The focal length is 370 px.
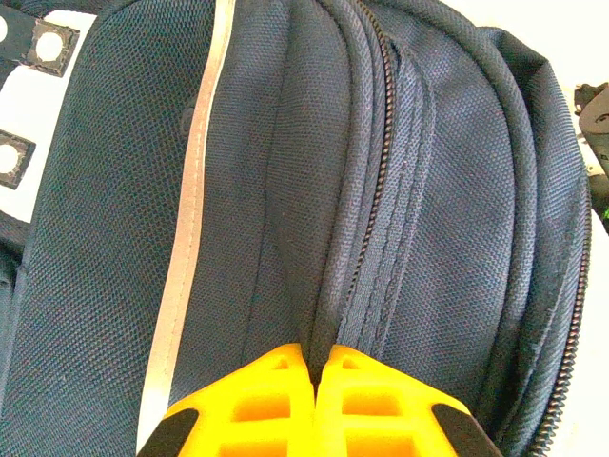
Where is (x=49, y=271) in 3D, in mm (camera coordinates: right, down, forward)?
(-94, 16, 134)

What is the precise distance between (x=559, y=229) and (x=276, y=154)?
7.8 centimetres

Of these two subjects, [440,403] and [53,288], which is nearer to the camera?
[440,403]

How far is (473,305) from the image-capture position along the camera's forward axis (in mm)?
93

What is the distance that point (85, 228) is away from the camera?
133 millimetres

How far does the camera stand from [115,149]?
0.130 meters

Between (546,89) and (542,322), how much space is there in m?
0.066

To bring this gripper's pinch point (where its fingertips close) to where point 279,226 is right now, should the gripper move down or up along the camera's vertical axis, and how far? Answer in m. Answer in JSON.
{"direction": "up", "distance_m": 0.035}

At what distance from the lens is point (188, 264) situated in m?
0.120

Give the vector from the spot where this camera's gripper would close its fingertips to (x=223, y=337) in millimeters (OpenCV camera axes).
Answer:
(-28, -1, 22)

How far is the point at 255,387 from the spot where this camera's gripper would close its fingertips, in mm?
26

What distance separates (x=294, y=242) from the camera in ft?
0.303

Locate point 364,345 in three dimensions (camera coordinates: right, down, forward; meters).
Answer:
(0.014, 0.029, 0.091)

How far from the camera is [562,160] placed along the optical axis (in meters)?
0.100

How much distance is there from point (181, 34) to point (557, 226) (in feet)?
0.435

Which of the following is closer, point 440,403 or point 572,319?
point 440,403

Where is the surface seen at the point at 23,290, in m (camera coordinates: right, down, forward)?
(-0.105, 0.023, 0.135)

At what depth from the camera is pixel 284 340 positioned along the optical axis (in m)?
0.104

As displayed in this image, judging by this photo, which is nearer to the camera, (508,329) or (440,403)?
(440,403)

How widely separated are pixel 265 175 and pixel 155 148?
4.7cm

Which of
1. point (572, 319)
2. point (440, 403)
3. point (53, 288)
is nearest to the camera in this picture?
point (440, 403)

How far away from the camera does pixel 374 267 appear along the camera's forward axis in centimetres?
8.8

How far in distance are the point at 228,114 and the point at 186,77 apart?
0.030 m

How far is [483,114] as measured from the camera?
3.91 inches

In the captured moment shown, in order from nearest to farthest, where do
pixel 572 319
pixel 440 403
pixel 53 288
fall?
pixel 440 403, pixel 572 319, pixel 53 288

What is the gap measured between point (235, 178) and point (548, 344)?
95 millimetres

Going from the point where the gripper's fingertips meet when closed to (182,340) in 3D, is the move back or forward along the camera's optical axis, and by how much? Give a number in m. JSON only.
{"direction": "forward", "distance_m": 0.026}
